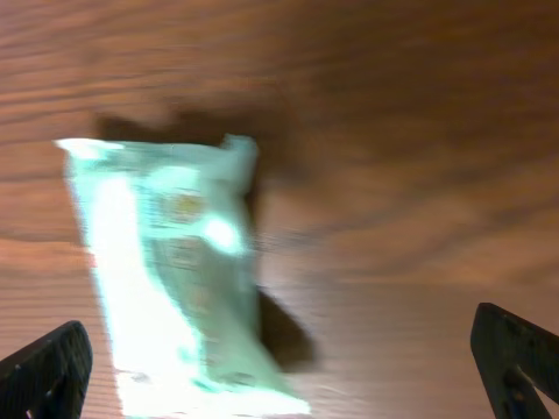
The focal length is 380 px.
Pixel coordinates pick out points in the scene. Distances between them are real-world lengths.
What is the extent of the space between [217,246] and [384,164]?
75 mm

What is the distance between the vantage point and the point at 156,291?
0.158 meters

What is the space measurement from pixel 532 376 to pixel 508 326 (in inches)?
0.47

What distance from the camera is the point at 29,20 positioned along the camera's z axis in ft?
0.544

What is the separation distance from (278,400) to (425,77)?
148mm

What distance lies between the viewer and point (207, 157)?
0.152m

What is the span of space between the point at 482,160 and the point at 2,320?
238 mm

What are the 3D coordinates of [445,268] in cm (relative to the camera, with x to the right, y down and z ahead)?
(6.6, 2.3, 15.1)

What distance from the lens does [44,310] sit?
18.6 cm

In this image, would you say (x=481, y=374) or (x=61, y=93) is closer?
(x=481, y=374)

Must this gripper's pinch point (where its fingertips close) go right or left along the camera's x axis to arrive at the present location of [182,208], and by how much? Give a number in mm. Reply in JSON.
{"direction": "left", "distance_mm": 37}

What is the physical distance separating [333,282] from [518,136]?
0.294 ft

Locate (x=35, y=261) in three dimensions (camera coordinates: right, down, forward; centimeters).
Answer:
(-12.1, 2.6, 18.3)

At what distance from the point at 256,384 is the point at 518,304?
112 millimetres

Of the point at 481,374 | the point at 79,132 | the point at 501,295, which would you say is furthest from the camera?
the point at 79,132

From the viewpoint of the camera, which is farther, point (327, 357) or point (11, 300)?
point (11, 300)

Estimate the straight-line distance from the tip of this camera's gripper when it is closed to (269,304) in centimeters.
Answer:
7.2

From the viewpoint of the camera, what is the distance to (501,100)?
140 millimetres

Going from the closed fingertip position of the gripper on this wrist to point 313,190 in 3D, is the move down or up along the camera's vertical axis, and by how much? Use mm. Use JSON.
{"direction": "up", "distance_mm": 42}

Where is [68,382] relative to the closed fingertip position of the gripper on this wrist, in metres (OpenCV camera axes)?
(-0.044, 0.003, -0.014)

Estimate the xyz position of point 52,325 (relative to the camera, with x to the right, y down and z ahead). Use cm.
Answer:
(-11.4, 5.8, 18.7)

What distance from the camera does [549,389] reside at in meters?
0.068

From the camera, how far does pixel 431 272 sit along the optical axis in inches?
6.01

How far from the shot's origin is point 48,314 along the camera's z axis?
0.612 feet

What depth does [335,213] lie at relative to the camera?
15.6 centimetres

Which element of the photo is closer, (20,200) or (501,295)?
(501,295)

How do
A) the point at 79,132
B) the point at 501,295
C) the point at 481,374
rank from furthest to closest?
the point at 79,132 > the point at 501,295 > the point at 481,374
